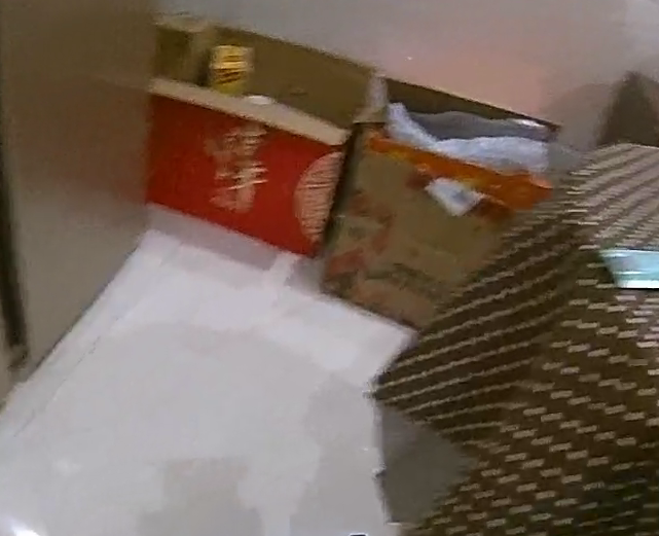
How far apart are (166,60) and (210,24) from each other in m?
0.143

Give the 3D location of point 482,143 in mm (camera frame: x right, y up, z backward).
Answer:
(297, 243, -1183)

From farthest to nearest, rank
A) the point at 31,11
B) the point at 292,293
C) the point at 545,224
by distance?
the point at 292,293 > the point at 31,11 > the point at 545,224

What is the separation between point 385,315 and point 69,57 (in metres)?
0.817

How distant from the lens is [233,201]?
1404 mm

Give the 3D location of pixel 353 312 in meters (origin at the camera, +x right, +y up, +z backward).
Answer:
(0.050, -0.091, -1.334)

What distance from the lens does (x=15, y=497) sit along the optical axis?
811mm

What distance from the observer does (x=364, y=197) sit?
4.026 feet

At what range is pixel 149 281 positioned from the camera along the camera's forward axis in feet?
4.124

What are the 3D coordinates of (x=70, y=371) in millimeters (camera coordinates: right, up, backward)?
(-446, -173, -1024)

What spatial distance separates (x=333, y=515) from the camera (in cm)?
93.8

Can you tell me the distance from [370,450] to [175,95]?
0.786 meters

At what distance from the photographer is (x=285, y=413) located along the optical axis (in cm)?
107.8

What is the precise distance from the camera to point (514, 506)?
29.2 centimetres

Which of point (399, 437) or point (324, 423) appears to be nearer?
point (399, 437)

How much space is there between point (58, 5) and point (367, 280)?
80.3 centimetres

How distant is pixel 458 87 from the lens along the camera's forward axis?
135.8 cm

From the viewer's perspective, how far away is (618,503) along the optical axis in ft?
0.830

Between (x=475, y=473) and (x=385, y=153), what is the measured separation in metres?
0.921

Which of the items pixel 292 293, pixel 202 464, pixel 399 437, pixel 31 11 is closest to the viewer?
pixel 399 437

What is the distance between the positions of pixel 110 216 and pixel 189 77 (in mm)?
366

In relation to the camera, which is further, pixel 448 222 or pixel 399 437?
pixel 448 222
